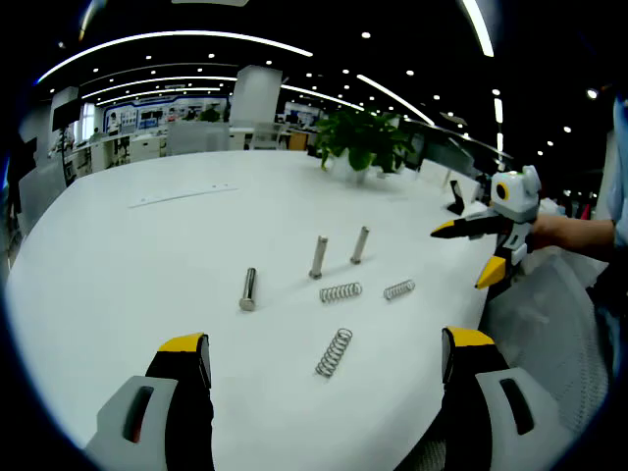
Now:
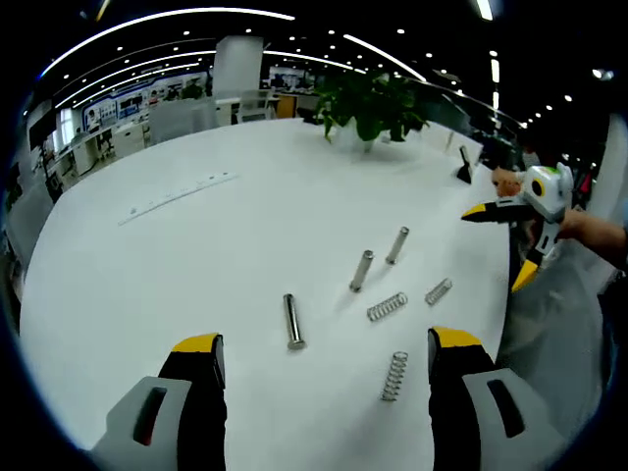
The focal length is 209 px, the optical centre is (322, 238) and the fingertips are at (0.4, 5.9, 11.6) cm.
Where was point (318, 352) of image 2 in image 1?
[266, 318]
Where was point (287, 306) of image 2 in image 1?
[248, 276]
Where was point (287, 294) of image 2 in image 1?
[251, 268]
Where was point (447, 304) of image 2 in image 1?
[407, 303]
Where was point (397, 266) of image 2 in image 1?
[362, 266]
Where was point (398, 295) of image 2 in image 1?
[354, 284]
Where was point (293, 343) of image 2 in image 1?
[244, 301]
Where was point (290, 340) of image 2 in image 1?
[241, 299]
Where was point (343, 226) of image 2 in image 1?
[318, 231]
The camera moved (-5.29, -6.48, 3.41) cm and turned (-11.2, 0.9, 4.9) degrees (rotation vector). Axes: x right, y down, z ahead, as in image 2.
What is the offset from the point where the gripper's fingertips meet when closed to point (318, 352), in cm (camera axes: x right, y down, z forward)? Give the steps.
Same point in image 1: (266, 318)
Lens distortion: too large to triangulate
Depth by eye ≈ 18.1 cm
Right of the camera ≈ -0.4 cm
Down from the camera ≈ 11.0 cm
From the fingertips = (right, down, depth) − fingertips = (-0.4, 11.0, 18.1) − (0.4, 5.9, 11.6) = (-0.8, 5.1, 6.5) cm
Would closing now pinch that exact spot? no
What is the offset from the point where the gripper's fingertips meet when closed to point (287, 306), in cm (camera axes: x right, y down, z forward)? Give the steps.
Same point in image 1: (248, 276)
Lens distortion: small
With the camera's turn undone = (248, 276) rotated by (11.2, -0.9, -4.9) degrees = (247, 241)
Shift in y = 241 − 306 = -65 px
Pixels from centre = 241 − 238 = 3 px
Depth = (focal length × move down − pixels from centre × move ahead) / shift = (209 × (-6.48) − 3 × 3.41) / (-65) = (-1354.32 − 10.23) / (-65) = -1364.55 / (-65) = 21.0 cm
Right of the camera ≈ -3.7 cm
Down from the camera ≈ 7.1 cm
From the fingertips = (right, down, depth) − fingertips = (-3.7, 7.1, 21.0) − (0.4, 5.9, 11.6) = (-4.1, 1.2, 9.4) cm
Would closing now pinch that exact spot? no
